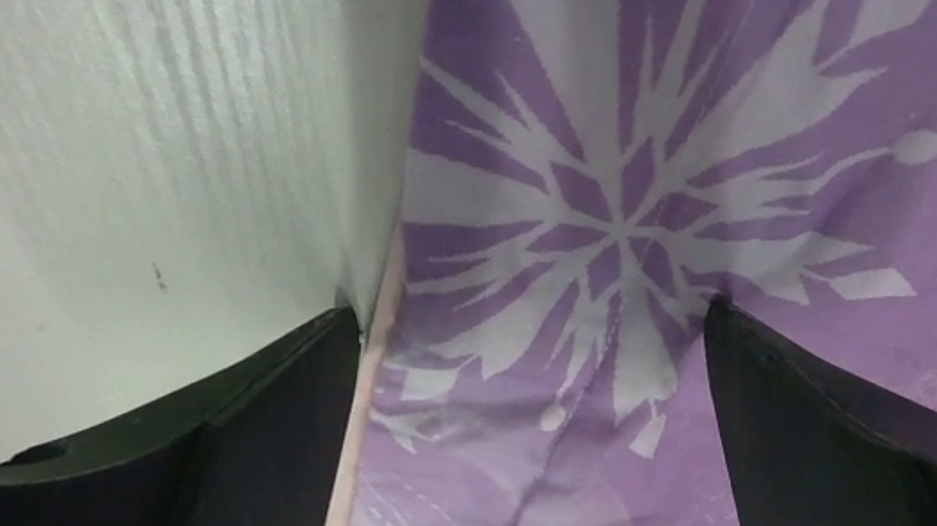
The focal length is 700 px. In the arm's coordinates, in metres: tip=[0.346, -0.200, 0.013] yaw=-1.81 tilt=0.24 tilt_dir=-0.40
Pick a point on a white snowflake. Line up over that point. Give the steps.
White snowflake: at (629, 236)
Spot straight below the gripper: (528, 323)
Offset right in the image ≈ 0.019 m
Offset up in the image ≈ 0.026 m
Image right, in the arm's axes = (cos(yaw), sin(yaw)) = (cos(-1.81), sin(-1.81)) = (-0.237, -0.972)
Image up, in the arm's axes = (-sin(yaw), cos(yaw)) = (0.972, -0.237)
Move = offset right · image right + offset up · image up = 0.019 · (-0.237, -0.972) + 0.026 · (0.972, -0.237) = (0.021, -0.025) m
New position = tip + move = (0.346, -0.200) + (0.021, -0.025) = (0.367, -0.225) m
Distance to move = √(0.021² + (-0.025)²) = 0.033 m
Already lined up (within 0.02 m)? 0.033 ≥ 0.02, so no
